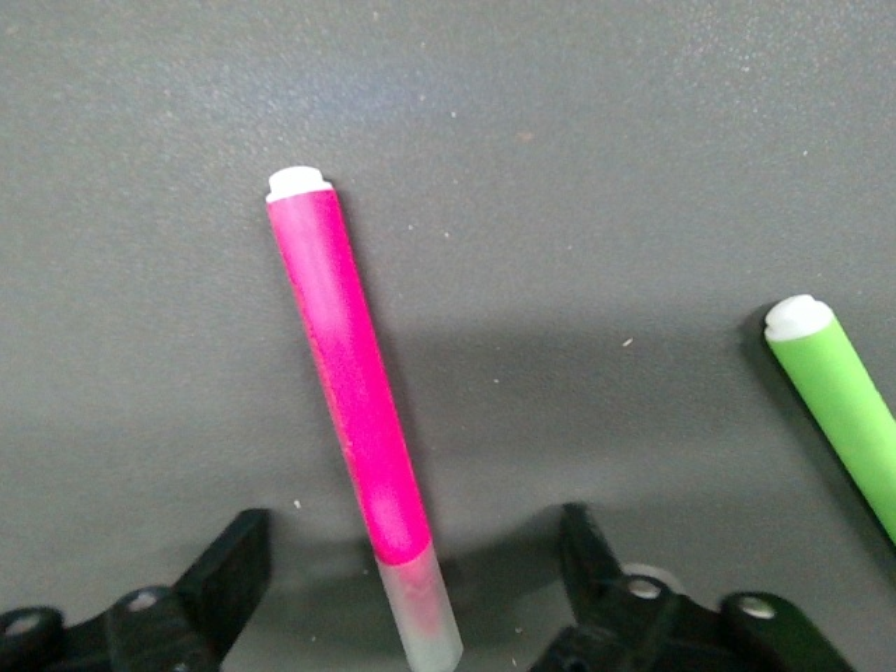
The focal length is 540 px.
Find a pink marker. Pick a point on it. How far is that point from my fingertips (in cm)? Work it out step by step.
Where the fingertips would meet: pixel (418, 547), depth ≈ 16.4 cm
Pink marker: pixel (303, 203), depth ≈ 11.7 cm
Ahead = object depth - fingertip depth = 11.7 - 16.4 = -4.7 cm
Right of the fingertips ≈ -2.2 cm
Down from the fingertips ≈ -9.2 cm
Total distance = √(ahead² + right² + down²) = √((-4.7)² + (-2.2)² + (-9.2)²) = 10.6 cm
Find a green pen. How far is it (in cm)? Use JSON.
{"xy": [807, 339], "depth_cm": 12.8}
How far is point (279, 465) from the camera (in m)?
0.142
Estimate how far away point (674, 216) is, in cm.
13.3
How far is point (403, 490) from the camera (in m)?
0.134
